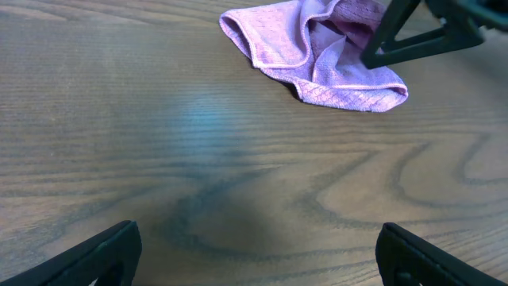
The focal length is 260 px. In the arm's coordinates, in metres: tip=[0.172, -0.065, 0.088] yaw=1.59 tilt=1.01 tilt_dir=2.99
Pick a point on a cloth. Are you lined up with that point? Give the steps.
Cloth: at (302, 36)
Going straight down, the gripper lands at: (216, 262)
Error right in the picture ≈ 0.077 m
Error up in the picture ≈ 0.237 m
Picture right, in the arm's axes = (cos(yaw), sin(yaw)) = (cos(1.59), sin(1.59)) = (-0.019, 1.000)
Picture up, in the arm's axes = (-sin(yaw), cos(yaw)) = (-1.000, -0.019)
Move = error right · picture right + error up · picture up = 0.077 · (-0.019, 1.000) + 0.237 · (-1.000, -0.019) = (-0.238, 0.072) m
Goal = tip + move = (0.172, -0.065) + (-0.238, 0.072) = (-0.066, 0.007) m
Distance to move = √((-0.238)² + 0.072²) = 0.249 m
Lined up (within 0.02 m)? 0.249 ≥ 0.02, so no
